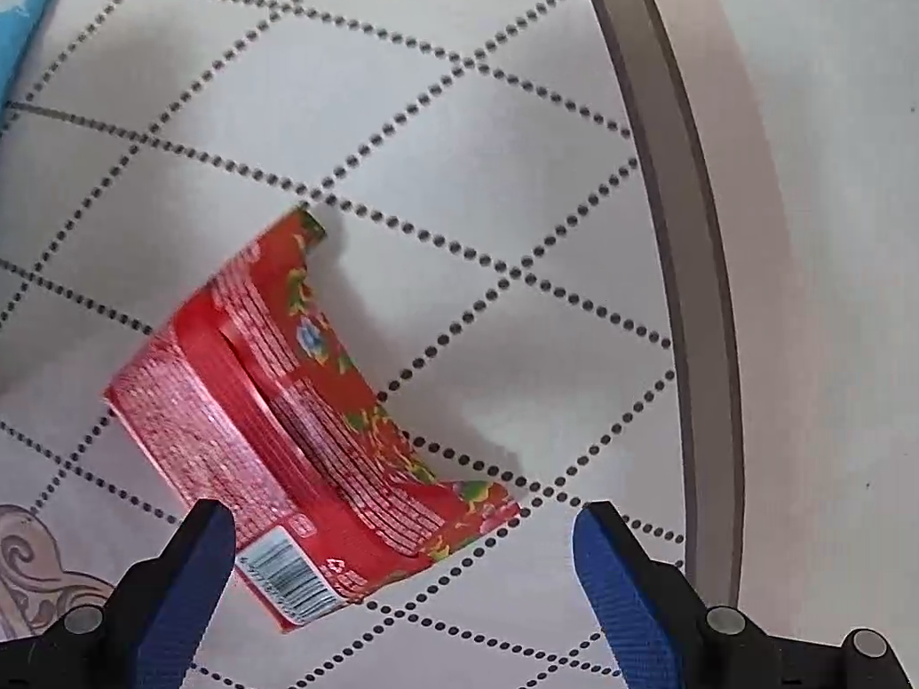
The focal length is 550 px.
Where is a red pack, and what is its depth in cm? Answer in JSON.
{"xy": [246, 399], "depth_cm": 16.8}
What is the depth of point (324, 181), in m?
0.173
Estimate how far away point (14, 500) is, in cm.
19.1
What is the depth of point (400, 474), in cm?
17.6
